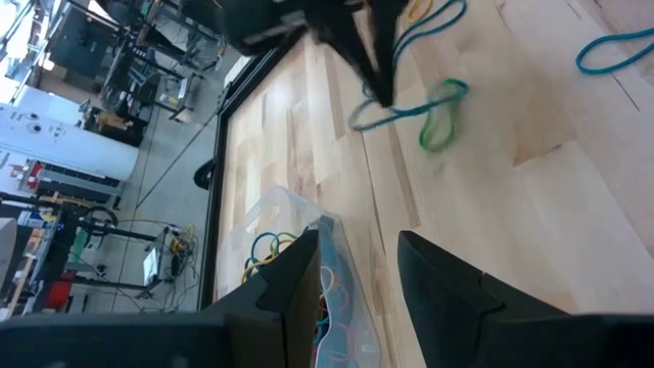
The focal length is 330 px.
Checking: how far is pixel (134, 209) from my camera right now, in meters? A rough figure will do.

Roughly 4.74 meters.

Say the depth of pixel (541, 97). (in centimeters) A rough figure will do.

I'd estimate 25 centimeters.

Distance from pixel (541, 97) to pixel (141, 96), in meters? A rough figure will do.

Roughly 4.83 meters in a straight line.

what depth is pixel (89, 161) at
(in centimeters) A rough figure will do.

It's roughly 462 centimeters from the lens.

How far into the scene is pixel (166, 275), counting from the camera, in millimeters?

Roughly 3100 millimeters.

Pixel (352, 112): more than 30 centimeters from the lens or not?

yes

